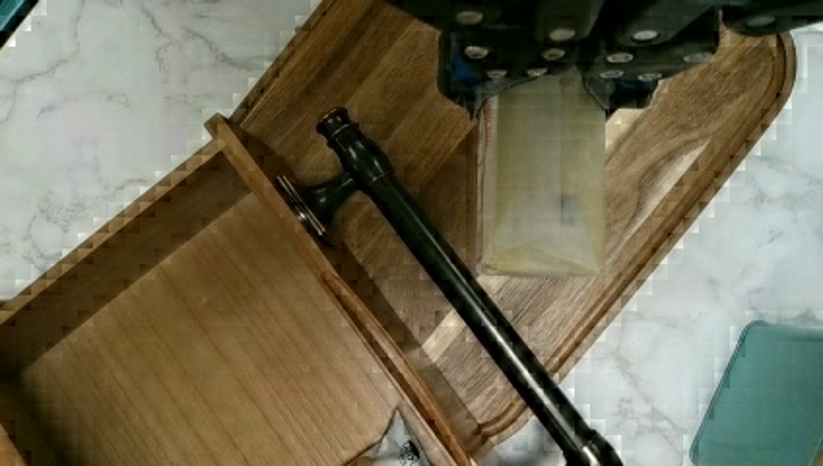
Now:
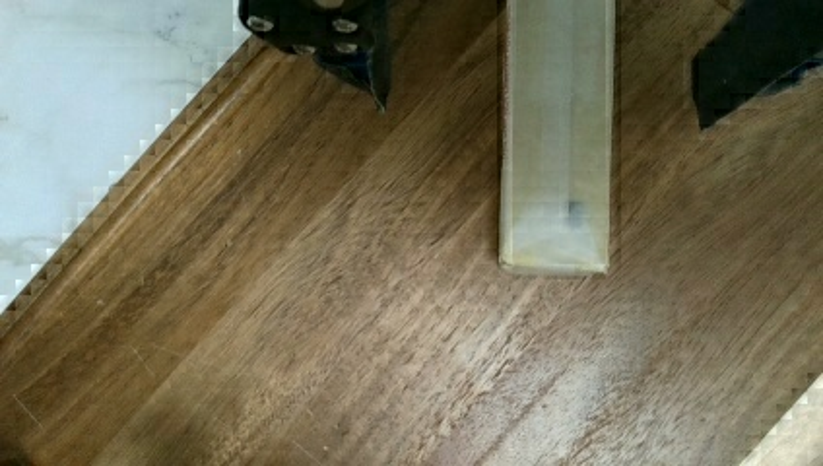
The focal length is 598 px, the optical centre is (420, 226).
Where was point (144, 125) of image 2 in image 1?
out of view
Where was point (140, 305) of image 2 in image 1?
[324, 77]
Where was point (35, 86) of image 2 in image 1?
out of view
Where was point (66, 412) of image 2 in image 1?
[292, 129]
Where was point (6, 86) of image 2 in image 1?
out of view
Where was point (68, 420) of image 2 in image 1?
[293, 133]
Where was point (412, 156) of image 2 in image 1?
out of view
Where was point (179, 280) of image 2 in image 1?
[343, 64]
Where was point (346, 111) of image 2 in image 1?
out of view
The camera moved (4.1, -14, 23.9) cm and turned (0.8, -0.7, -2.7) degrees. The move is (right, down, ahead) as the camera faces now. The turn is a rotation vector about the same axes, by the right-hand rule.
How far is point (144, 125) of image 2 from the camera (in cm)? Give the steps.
Same point in image 1: out of view, so can't triangulate
Depth by eye: about 24.6 cm
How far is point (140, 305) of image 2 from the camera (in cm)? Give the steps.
Same point in image 1: (324, 77)
Lens distortion: small
Corrected for the turn = (324, 77) rotated by (-0.8, 0.7, 2.7) degrees = (339, 82)
Disparity in y = 82 - 305 = -223 px
Pixels from centre = 82 - 226 = -144 px
Depth = (focal length * move down - pixels from centre * move ahead) / disparity = (598 * (-14) - (-144) * 23.9) / (-223) = (-8372 - (-3441.6)) / (-223) = -4930.4 / (-223) = 22.1 cm
